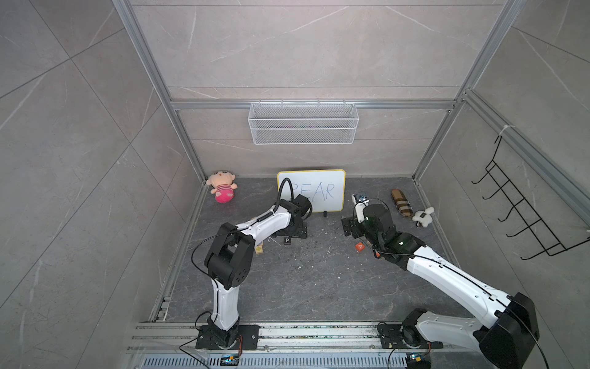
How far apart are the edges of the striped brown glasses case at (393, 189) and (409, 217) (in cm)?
16.7
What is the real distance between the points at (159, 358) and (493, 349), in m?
0.898
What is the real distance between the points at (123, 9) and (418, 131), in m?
1.193
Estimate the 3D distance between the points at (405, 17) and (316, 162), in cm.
66.4
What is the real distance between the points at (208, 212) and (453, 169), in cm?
116.0
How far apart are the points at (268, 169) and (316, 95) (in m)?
0.486
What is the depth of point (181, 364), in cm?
71.0
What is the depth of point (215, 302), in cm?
59.6
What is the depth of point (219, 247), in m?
0.525
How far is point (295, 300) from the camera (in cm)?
83.4
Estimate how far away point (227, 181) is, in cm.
112.5
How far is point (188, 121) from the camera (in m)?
1.010
